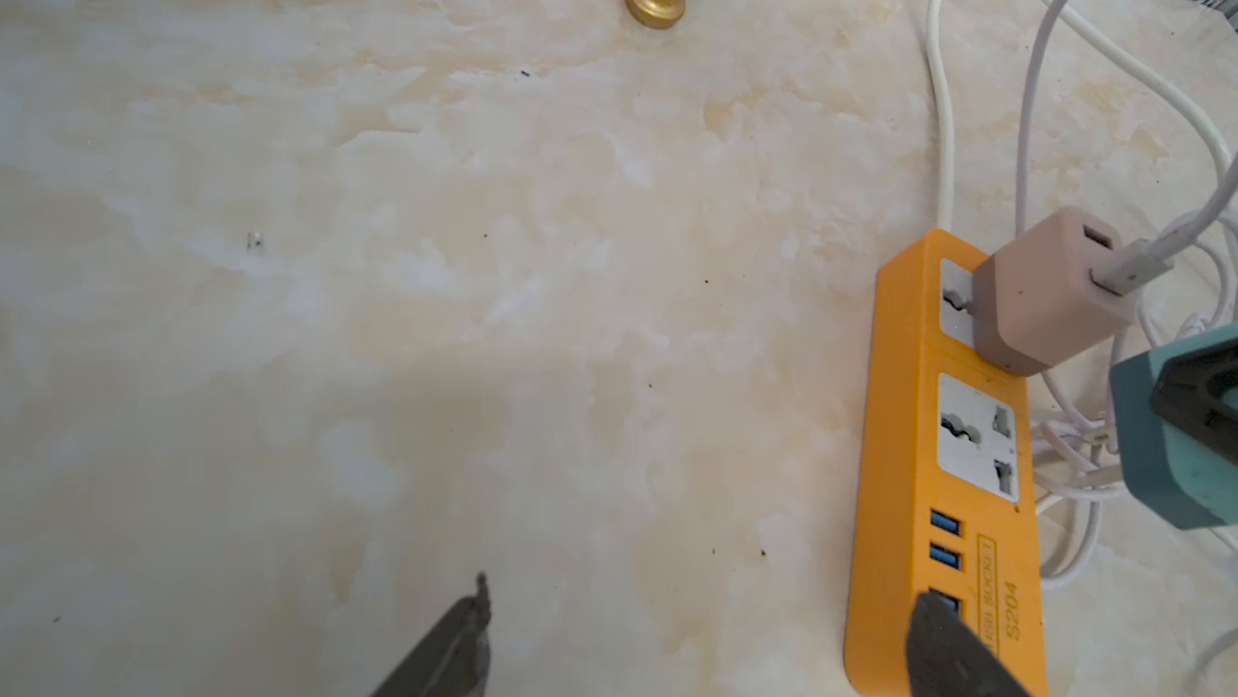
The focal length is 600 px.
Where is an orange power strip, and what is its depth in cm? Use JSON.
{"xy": [945, 533], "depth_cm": 18.0}
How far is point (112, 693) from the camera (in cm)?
12.5
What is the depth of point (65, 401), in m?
0.142
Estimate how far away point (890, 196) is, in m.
0.291
